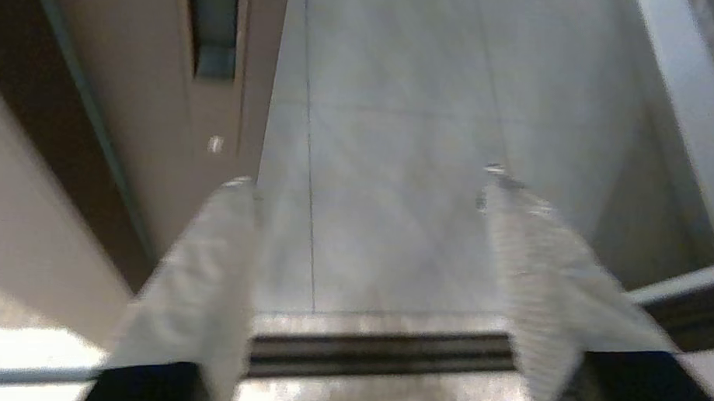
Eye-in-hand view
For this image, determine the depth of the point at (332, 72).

Maybe 145.2 centimeters.

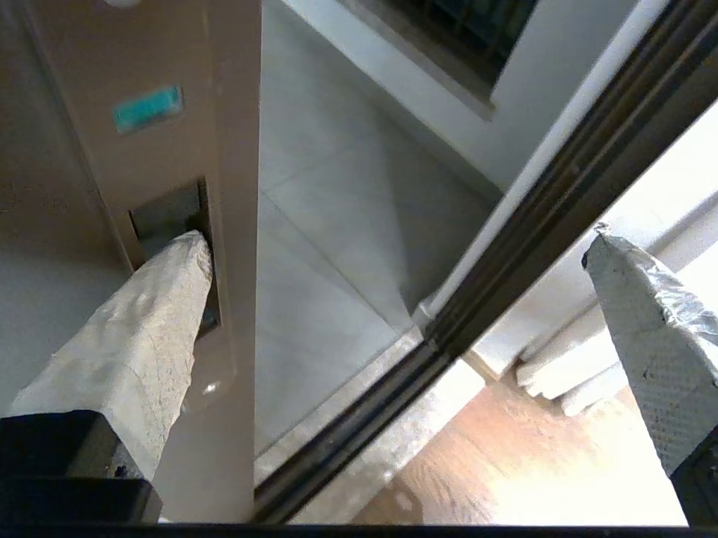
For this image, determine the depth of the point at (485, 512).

Maybe 108.9 centimeters.

